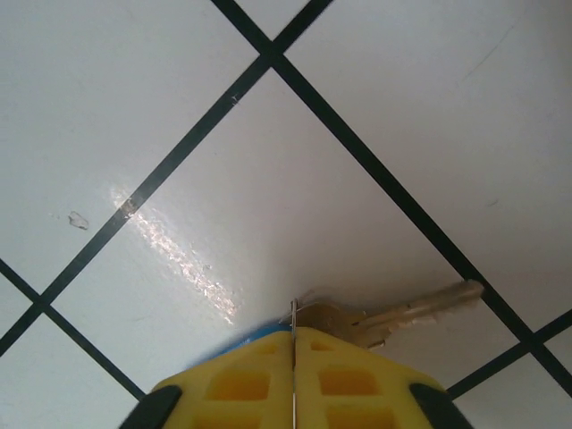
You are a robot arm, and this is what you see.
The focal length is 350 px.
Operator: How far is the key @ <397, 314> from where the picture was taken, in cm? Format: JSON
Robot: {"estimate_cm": 9.5}
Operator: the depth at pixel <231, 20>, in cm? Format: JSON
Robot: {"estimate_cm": 8.3}
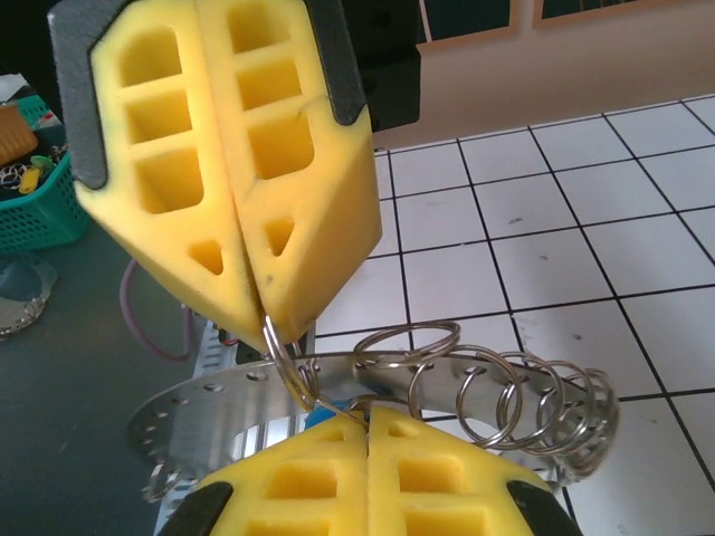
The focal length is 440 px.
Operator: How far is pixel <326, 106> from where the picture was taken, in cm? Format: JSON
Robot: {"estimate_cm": 7.4}
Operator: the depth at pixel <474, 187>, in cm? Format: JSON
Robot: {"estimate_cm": 56.2}
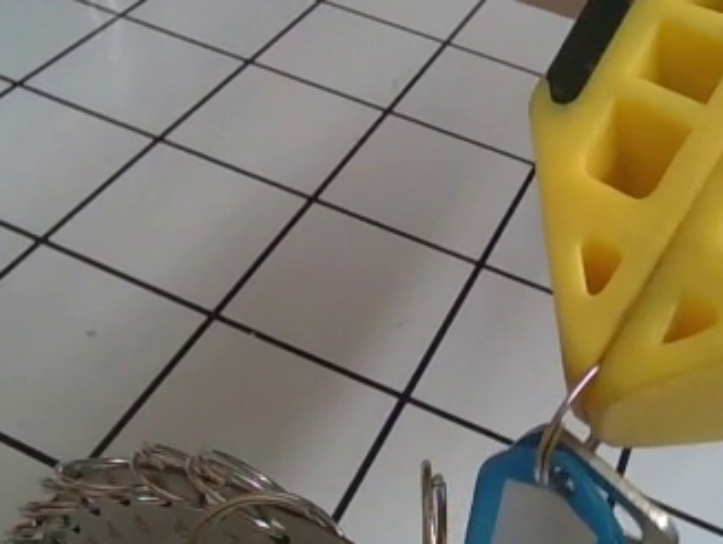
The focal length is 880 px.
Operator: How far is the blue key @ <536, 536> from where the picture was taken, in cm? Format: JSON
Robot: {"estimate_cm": 11.3}
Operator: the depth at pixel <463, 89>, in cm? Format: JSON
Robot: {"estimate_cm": 58.1}
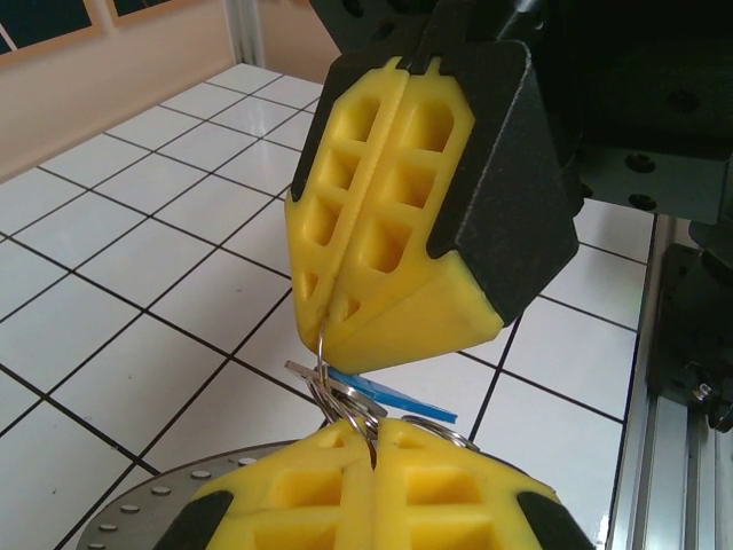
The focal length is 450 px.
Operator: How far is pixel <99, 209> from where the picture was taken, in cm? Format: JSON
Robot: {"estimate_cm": 50.9}
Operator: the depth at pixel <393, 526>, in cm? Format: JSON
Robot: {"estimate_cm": 5.7}
